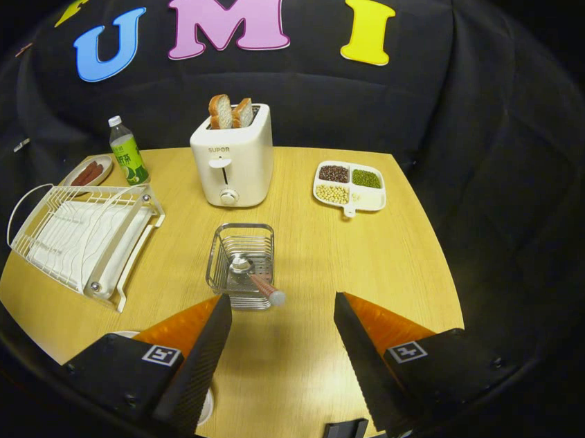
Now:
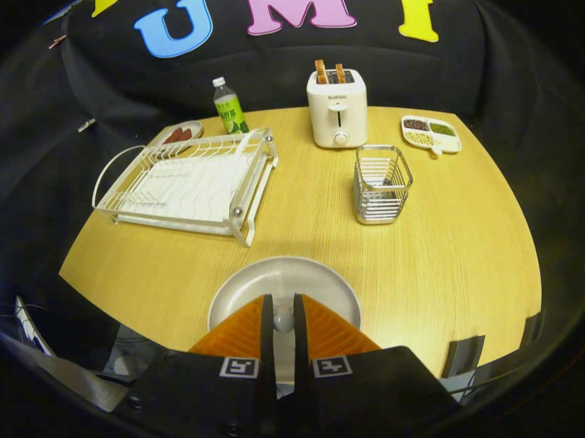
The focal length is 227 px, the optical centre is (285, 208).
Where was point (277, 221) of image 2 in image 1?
[147, 291]
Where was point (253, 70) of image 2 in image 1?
[168, 100]
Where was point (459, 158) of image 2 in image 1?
[380, 218]
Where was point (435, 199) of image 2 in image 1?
[330, 279]
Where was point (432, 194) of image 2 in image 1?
[327, 271]
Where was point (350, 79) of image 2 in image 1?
[250, 120]
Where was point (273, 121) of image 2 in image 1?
[179, 162]
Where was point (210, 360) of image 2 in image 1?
on the gripper
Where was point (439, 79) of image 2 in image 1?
[380, 112]
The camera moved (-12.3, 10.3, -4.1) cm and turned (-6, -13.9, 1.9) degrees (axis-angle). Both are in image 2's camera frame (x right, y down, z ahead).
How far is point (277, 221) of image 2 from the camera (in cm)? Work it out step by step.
In image 1: (147, 291)
Lens distortion: too large to triangulate
Estimated depth ≈ 38.5 cm
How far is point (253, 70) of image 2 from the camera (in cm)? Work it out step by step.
In image 1: (168, 100)
Lens distortion: too large to triangulate
Estimated depth ≈ 62.5 cm
